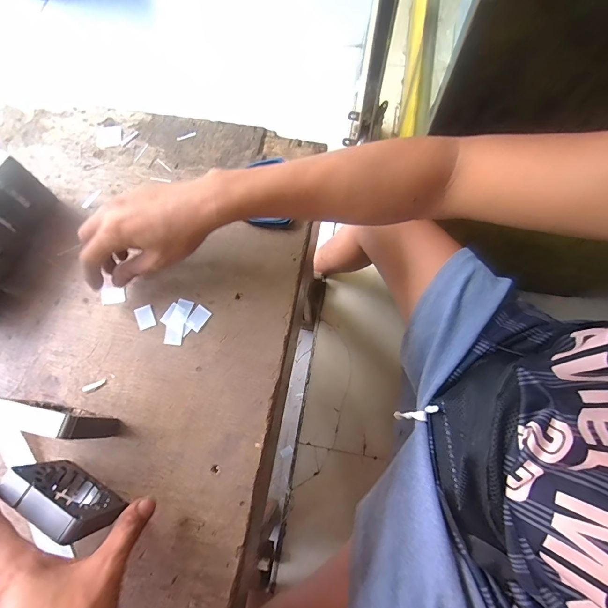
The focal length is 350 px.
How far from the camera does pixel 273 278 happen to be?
39.5 cm

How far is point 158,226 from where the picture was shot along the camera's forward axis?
12.25 inches

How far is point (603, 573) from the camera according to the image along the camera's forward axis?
0.24 m

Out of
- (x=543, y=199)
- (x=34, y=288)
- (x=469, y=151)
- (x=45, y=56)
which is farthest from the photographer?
(x=45, y=56)

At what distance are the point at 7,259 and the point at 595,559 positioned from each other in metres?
0.61

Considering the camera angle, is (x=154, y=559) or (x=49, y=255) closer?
(x=154, y=559)

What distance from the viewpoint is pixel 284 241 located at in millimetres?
412

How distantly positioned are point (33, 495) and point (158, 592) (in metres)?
0.14

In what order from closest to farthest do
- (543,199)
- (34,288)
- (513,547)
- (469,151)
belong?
(543,199) → (469,151) → (513,547) → (34,288)

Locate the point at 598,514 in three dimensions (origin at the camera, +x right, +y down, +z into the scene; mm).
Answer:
(221, 157, 261)

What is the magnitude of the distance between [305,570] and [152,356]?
24.44 inches

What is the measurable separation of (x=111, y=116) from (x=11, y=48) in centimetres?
205.3

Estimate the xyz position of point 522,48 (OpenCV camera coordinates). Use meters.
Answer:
(0.234, -0.273, 0.372)

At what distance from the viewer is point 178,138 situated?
46.4cm

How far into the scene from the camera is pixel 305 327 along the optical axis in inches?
41.18

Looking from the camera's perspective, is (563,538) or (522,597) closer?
(563,538)

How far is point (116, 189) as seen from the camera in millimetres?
442

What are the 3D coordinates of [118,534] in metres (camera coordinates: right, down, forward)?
(-0.139, 0.172, 0.260)

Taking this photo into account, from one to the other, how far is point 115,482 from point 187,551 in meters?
0.09

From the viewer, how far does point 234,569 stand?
30.7 cm

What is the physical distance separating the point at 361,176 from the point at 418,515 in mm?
406

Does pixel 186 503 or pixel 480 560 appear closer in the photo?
pixel 186 503

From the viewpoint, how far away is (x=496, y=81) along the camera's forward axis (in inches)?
16.10
